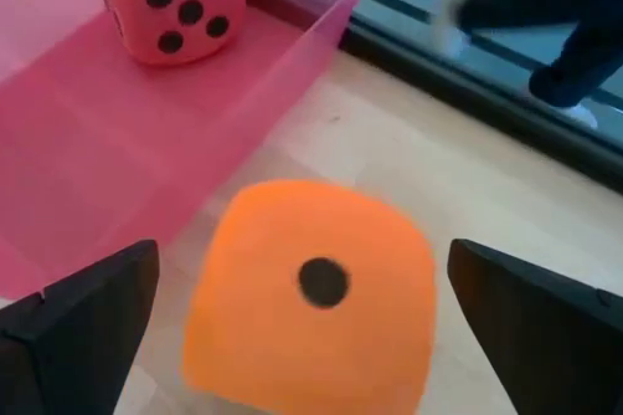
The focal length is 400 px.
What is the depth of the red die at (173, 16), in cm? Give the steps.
Actual size: about 8.8 cm
Endpoints: (114, 16), (242, 16)
Size in the image = 242 - 114 = 128 px
Depth = focal length * actual size / size in the image = 400 * 8.8 / 128 = 27.5 cm
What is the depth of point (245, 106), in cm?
20.6
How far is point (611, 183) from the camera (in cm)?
28.2
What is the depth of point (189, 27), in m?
0.271
